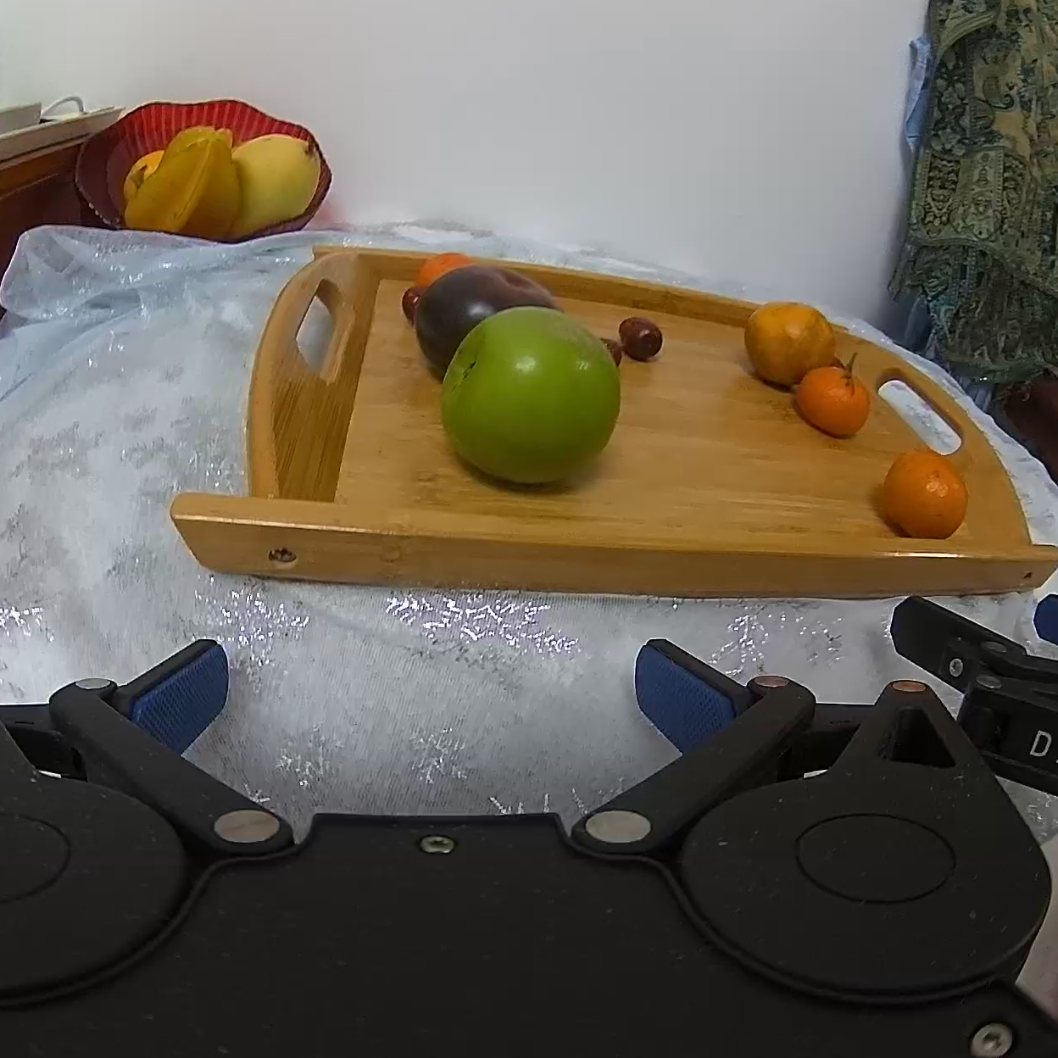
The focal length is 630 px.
camera-to-green apple near (531, 395) distance ... 18.8cm
camera-to-wooden tray near (694, 554) distance ... 17.6cm
required jaw opening for the green apple near (531, 395) ... 5.7cm
